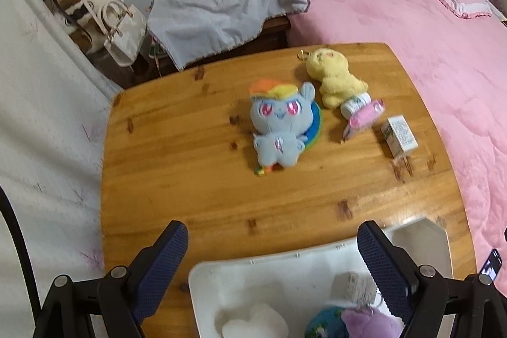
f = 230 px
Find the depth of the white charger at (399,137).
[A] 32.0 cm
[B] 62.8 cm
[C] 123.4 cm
A
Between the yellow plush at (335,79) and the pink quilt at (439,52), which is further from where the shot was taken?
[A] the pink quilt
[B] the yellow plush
A
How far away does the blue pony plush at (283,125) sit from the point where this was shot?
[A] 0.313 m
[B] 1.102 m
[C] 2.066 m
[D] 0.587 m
A
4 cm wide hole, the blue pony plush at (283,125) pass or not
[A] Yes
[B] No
B
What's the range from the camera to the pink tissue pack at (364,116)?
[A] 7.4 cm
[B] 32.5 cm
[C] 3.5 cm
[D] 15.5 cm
B
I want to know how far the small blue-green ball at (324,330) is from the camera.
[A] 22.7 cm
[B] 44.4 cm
A
